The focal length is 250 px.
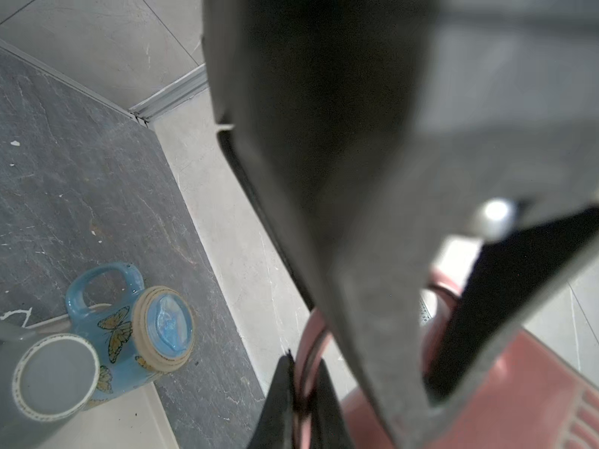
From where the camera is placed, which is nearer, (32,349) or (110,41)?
(32,349)

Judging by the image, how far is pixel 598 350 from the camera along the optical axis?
21.48 inches

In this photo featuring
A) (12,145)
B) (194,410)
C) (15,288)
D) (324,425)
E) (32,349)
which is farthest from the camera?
(194,410)

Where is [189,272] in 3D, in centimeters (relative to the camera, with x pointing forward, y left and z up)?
(54.0, 23.3, -9.5)

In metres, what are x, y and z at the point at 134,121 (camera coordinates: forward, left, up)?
(0.593, 0.382, 0.224)

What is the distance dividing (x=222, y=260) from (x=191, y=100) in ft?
1.354

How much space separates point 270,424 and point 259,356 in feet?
2.132

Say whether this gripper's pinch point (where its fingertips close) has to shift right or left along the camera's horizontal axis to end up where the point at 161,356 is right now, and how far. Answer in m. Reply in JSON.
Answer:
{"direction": "left", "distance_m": 0.133}

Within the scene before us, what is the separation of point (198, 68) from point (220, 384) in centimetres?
68.5

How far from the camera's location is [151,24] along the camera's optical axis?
505 millimetres

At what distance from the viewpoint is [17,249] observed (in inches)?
10.86

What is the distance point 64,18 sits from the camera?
0.433 metres

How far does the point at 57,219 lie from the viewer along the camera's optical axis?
1.082ft

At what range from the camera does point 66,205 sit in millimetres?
349

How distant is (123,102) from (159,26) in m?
0.225

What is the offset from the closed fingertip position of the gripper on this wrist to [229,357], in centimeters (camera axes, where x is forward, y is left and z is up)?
(44.7, 14.9, -21.6)

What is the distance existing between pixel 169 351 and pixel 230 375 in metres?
0.317

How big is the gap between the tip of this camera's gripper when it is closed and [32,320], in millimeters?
324

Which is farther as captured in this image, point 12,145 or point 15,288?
point 12,145

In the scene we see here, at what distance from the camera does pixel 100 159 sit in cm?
44.3

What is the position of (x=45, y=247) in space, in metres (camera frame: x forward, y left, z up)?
(0.302, 0.299, -0.026)

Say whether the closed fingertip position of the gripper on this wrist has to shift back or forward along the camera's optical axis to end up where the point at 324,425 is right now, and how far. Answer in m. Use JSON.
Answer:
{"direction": "back", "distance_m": 0.033}

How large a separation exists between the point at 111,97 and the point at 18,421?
670mm

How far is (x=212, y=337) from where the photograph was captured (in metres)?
0.518

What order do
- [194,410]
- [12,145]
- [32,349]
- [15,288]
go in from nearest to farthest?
[32,349] < [15,288] < [12,145] < [194,410]

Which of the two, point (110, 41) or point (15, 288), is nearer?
point (15, 288)

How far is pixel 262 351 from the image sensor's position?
646 mm
